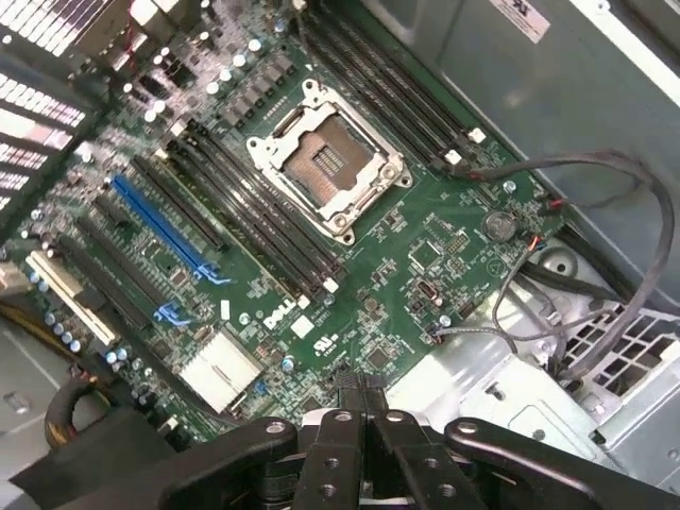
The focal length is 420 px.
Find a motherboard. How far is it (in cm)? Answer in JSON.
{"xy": [262, 228], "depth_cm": 29.3}
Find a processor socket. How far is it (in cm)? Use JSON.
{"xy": [324, 156], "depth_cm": 29.1}
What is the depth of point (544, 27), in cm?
17.2
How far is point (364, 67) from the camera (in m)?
0.29
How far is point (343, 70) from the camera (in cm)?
28.8
